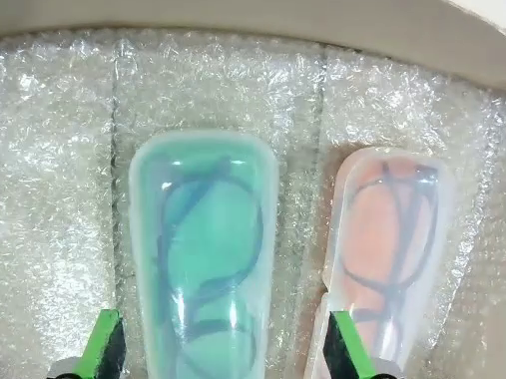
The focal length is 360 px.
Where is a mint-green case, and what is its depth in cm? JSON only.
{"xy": [202, 274], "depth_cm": 16.3}
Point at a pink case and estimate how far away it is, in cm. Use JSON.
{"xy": [392, 253], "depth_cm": 17.0}
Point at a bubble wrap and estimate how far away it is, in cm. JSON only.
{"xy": [22, 212], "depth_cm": 15.6}
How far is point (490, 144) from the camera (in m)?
0.173
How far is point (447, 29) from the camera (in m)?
0.089
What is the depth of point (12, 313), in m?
0.173
